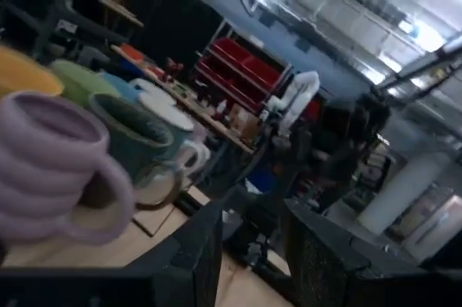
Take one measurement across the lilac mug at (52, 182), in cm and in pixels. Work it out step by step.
Physical size ≈ 12.4 cm
Opposite edges: (22, 241), (89, 112)
Apparent size = √((89 − 22)² + (241 − 112)²) = 145 px
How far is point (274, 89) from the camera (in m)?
4.249
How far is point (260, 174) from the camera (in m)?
2.958
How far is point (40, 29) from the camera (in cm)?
311.9
